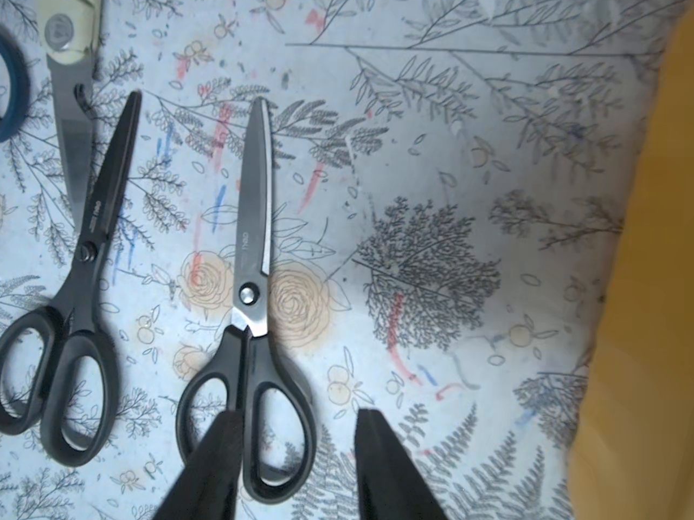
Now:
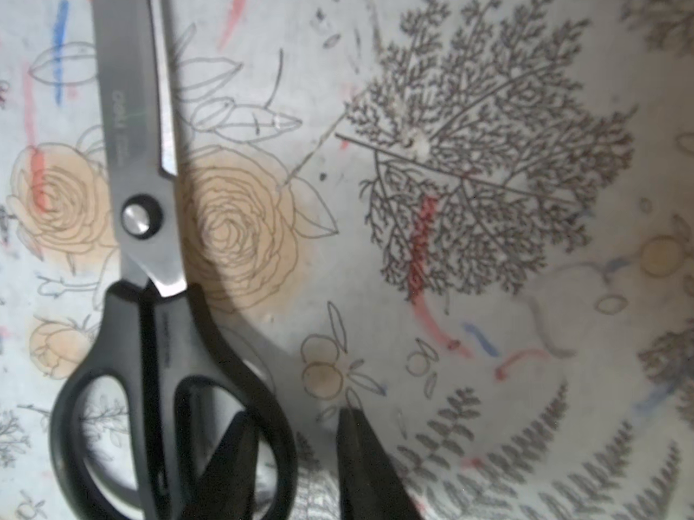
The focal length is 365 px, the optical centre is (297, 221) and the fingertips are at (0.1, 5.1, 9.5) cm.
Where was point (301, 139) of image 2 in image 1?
[334, 260]
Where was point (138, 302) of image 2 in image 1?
[241, 337]
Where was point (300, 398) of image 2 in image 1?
[325, 403]
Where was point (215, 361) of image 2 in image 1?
[279, 375]
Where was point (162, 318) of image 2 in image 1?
[253, 348]
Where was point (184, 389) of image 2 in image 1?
[260, 389]
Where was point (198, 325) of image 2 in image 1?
[271, 354]
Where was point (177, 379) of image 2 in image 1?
[257, 383]
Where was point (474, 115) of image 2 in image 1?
[421, 256]
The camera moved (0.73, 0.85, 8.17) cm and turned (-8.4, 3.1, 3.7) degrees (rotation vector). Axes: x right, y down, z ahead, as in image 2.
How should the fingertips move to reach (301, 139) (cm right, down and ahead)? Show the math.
Same point in image 1: (334, 260)
Lens distortion: small, but non-square pixels can throw off triangulation
Depth by eye ≈ 8.2 cm
Right of the camera = (x - centre x) × depth / focal length = (301 - 297) × 8.2 / 365 = 0.1 cm
Down from the camera = (y - centre y) × depth / focal length = (139 - 221) × 8.2 / 365 = -1.8 cm
From the fingertips = (right, down, depth) - fingertips = (0.1, -1.8, 8.2) - (0.1, 5.1, 9.5) = (0.0, -6.9, -1.3) cm
Between the fingers? no
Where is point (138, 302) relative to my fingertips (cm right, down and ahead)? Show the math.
Same point in image 1: (241, 337)
Lens distortion: small
Corrected for the turn = (241, 337) rotated by (8.4, -3.1, -3.7) degrees = (229, 285)
Shift in x = 229 - 138 = 91 px
Pixels from centre = 229 - 297 = -68 px
Depth = (focal length × move right - pixels from centre × move ahead) / shift = (365 × 0.73 - (-68) × 8.17) / 91 = (266.45 - (-555.56)) / 91 = 822.01 / 91 = 9.0 cm
Right of the camera = (x - centre x) × depth / focal length = (138 - 297) × 9.0 / 365 = -3.9 cm
Down from the camera = (y - centre y) × depth / focal length = (302 - 221) × 9.0 / 365 = 2.0 cm
From the fingertips = (right, down, depth) - fingertips = (-3.9, 2.0, 9.0) - (0.1, 5.1, 9.5) = (-4.0, -3.1, -0.5) cm
Between the fingers? no
